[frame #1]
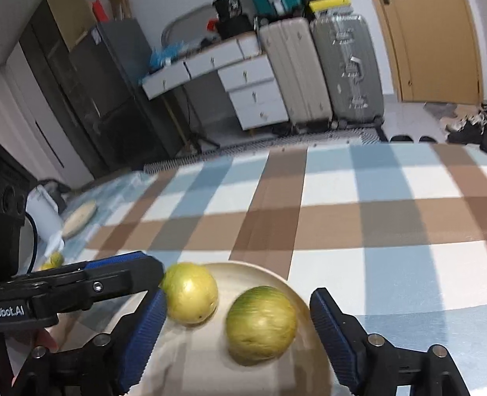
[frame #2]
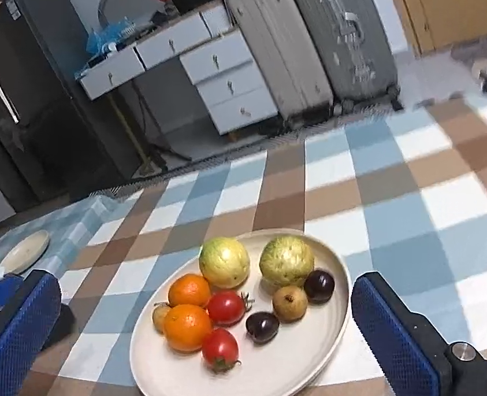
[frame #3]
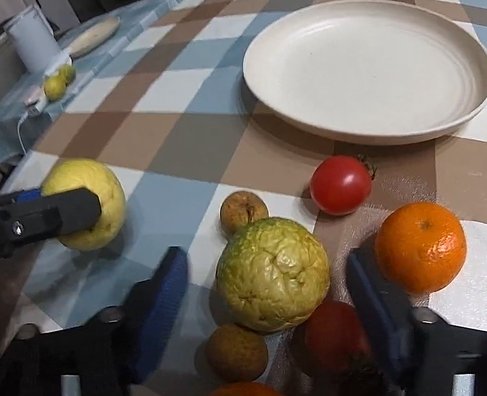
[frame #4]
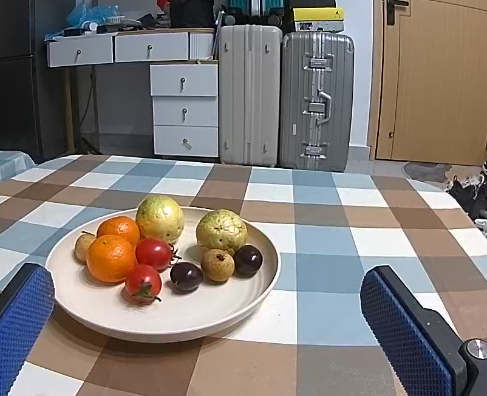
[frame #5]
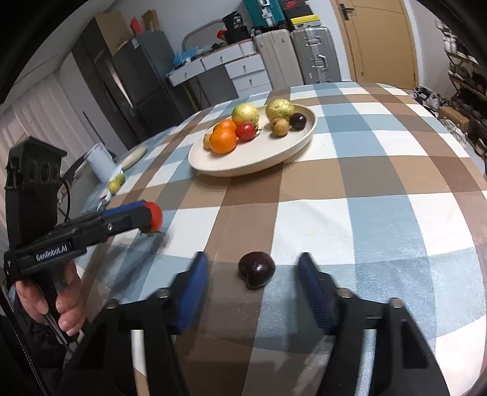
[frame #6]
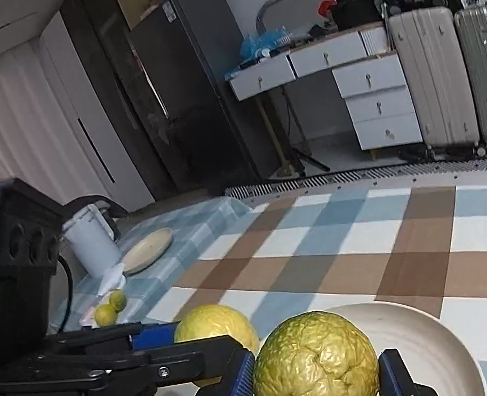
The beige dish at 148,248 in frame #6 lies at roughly 96 cm from the camera.
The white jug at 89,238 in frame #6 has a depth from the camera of 105 cm.
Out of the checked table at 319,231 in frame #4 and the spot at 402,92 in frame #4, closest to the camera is the checked table at 319,231 in frame #4.
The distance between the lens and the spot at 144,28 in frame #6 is 204 cm.
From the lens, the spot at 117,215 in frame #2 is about 63 cm away.
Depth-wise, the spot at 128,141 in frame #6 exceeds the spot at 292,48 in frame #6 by 123 cm.
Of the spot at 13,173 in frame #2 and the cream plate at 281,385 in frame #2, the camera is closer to the cream plate at 281,385 in frame #2.
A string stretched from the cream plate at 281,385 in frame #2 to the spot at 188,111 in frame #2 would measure 231 cm.
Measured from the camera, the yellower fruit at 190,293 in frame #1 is 16 cm away.
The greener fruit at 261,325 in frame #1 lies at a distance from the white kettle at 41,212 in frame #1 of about 111 cm.
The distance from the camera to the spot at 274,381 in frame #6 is 10 cm.
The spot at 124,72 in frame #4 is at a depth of 223 cm.
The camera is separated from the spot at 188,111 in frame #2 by 238 cm.
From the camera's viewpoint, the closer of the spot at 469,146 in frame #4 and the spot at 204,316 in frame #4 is the spot at 204,316 in frame #4.
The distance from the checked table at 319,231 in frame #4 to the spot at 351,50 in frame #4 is 148 cm.
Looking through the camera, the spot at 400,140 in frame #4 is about 230 cm away.
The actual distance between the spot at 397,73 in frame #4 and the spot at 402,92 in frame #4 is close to 13 cm.
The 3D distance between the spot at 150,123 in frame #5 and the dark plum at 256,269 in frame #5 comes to 258 cm.
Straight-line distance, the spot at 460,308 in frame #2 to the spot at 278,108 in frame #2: 168 cm.
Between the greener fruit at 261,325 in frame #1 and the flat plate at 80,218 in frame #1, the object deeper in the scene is the flat plate.
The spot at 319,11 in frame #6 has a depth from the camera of 172 cm.
